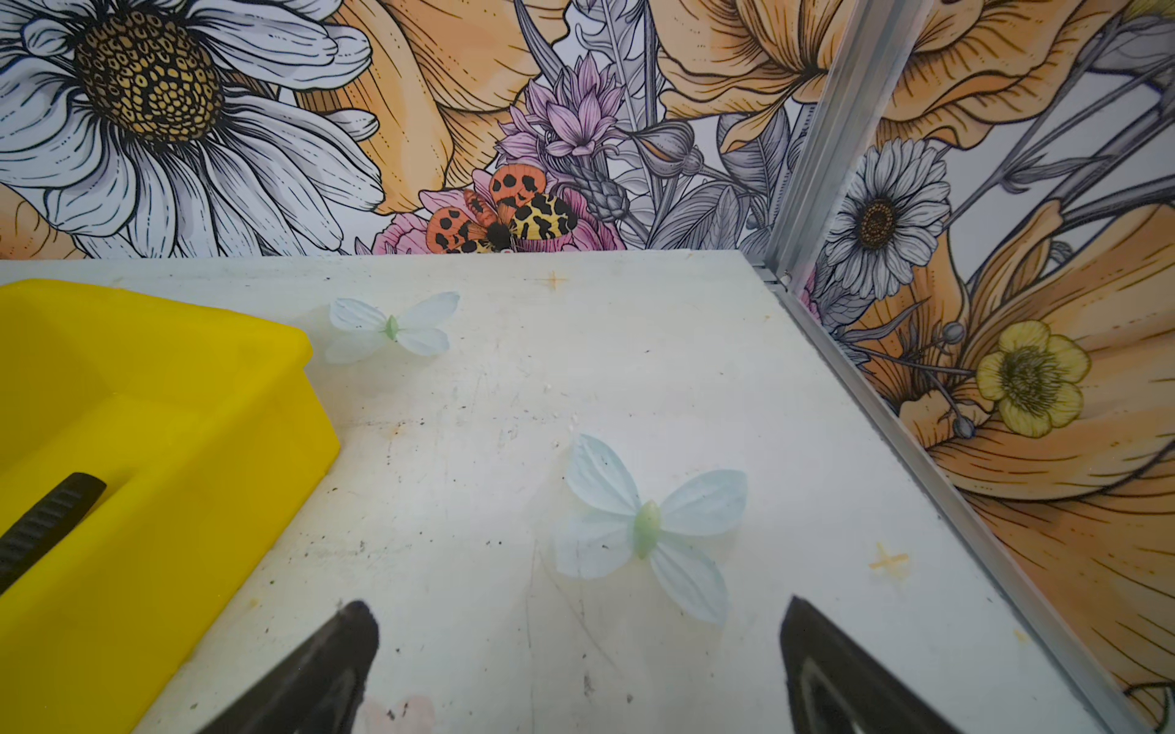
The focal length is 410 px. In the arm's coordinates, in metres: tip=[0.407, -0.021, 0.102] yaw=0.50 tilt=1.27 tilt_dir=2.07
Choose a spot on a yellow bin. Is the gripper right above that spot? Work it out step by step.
Yellow bin: pixel (161, 396)
Where the gripper would land: (566, 713)
Offset right in the picture: about -0.247 m
Offset up in the picture: about 0.144 m
Picture right, in the arm's axes = (cos(yaw), sin(yaw)) = (cos(0.50), sin(0.50)) = (0.878, 0.479)
Picture up, in the arm's axes = (-sin(yaw), cos(yaw)) = (-0.479, 0.878)
Move = offset right * picture right + offset up * picture up = -0.247 * (0.878, 0.479) + 0.144 * (-0.479, 0.878) = (-0.286, 0.008) m
New position = tip + move = (0.407, -0.021) + (-0.286, 0.008) = (0.121, -0.013) m
Distance to move = sqrt((-0.286)^2 + 0.008^2) = 0.286 m
Lined up (within 0.02 m)? 0.286 >= 0.02, so no
